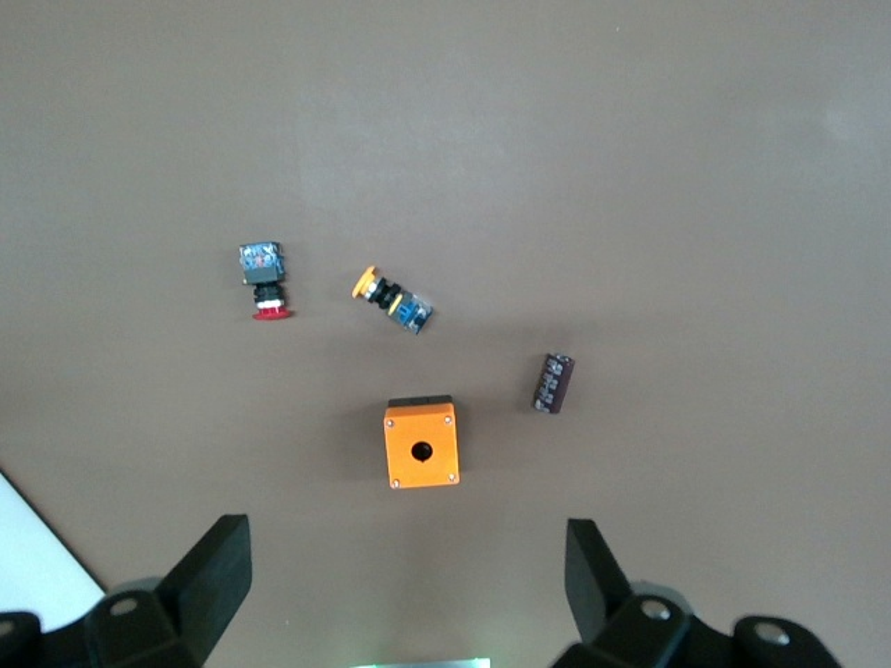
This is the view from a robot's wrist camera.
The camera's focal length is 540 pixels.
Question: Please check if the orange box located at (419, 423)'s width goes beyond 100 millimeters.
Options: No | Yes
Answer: No

